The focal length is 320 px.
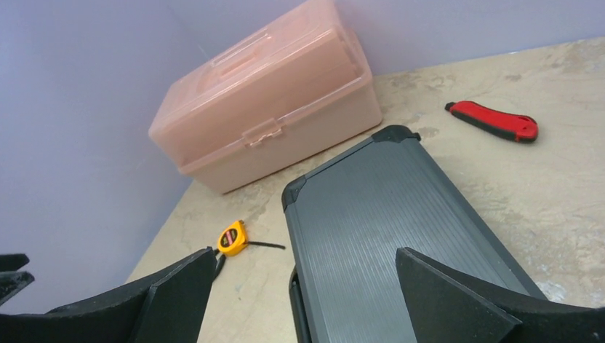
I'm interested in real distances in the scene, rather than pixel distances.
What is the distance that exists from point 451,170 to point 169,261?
58.1 centimetres

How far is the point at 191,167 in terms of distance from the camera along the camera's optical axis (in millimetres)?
636

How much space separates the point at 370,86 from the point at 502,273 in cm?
36.0

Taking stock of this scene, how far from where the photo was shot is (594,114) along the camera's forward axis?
405 mm

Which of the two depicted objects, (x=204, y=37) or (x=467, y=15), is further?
(x=204, y=37)

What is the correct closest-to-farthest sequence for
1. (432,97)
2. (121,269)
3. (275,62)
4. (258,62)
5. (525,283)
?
1. (525,283)
2. (275,62)
3. (258,62)
4. (432,97)
5. (121,269)

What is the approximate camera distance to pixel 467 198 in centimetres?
42.5

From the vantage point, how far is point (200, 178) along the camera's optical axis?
662 mm

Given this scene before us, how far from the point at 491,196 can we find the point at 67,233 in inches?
30.54

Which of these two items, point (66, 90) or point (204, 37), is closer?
point (66, 90)

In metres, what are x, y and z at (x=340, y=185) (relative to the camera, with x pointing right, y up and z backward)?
(0.051, -0.019, -0.423)

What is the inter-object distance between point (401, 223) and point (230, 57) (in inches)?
18.56

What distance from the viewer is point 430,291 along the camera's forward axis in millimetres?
104

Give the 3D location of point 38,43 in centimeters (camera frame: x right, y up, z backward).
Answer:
(-50.7, 24.6, -61.4)

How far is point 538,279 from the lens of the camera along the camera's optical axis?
328 mm

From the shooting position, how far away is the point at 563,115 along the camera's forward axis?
0.427m

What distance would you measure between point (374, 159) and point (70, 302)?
68.5 cm

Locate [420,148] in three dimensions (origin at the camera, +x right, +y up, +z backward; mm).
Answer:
(150, 29, -396)

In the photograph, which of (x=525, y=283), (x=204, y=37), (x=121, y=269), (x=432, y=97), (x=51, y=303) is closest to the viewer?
(x=525, y=283)

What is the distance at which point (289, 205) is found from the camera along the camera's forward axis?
448 millimetres

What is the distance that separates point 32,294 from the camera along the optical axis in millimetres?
609

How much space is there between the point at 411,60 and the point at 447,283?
0.642 m

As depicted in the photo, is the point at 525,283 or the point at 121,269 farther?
the point at 121,269
